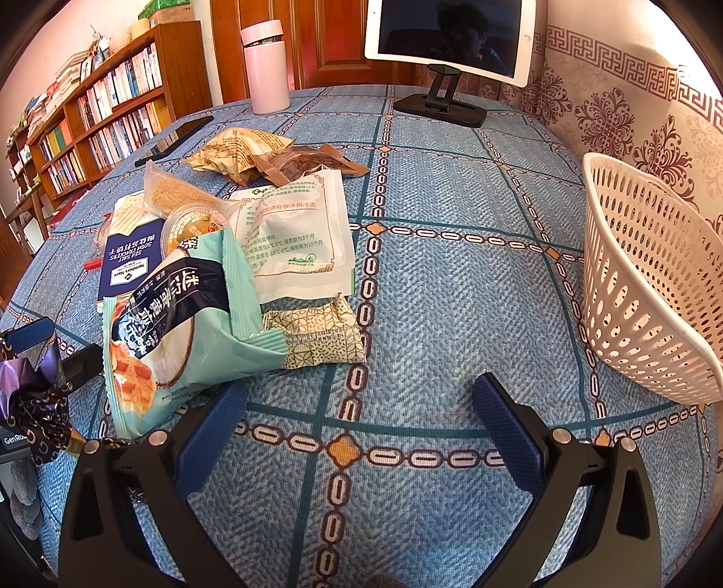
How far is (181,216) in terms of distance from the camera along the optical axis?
0.12 metres

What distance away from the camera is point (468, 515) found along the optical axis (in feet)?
0.25

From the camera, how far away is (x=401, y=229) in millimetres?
168

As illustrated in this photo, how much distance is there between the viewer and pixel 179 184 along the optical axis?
5.59 inches

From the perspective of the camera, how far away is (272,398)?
0.351 feet

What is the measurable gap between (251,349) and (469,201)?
18.0 cm

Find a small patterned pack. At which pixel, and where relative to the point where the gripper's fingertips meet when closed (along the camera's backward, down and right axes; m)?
(321, 337), offset (0.021, -0.021, -0.016)

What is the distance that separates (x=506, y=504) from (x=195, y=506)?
12.5cm

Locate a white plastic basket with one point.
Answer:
[646,281]

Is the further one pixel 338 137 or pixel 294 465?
pixel 338 137

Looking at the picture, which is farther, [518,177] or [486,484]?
[518,177]

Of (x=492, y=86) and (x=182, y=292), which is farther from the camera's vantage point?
(x=492, y=86)

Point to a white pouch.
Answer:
[298,235]

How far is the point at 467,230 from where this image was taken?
0.17 meters

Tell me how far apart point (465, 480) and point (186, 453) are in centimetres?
9.7

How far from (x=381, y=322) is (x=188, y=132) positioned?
0.45m

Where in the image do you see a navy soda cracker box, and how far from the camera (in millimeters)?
(129, 267), 130 millimeters

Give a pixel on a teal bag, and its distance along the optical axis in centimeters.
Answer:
[180, 316], 8.6 centimeters

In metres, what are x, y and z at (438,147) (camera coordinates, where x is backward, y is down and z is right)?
(-0.250, -0.156, 0.081)

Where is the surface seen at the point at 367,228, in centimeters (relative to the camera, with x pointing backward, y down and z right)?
(-16.9, -4.3, 0.5)

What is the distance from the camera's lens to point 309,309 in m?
0.11

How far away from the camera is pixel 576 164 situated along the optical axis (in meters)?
0.26

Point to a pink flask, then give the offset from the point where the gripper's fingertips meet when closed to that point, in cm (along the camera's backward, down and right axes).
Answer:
(265, 68), offset (-16.1, -38.0, -14.2)
